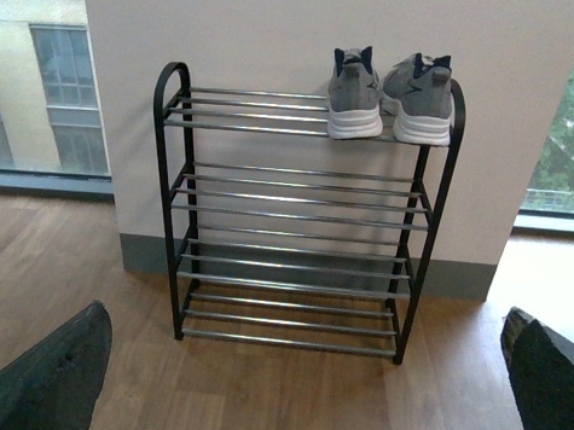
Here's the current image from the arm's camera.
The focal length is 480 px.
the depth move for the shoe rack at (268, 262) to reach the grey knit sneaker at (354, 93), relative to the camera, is closer
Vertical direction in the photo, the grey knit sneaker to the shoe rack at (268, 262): down.
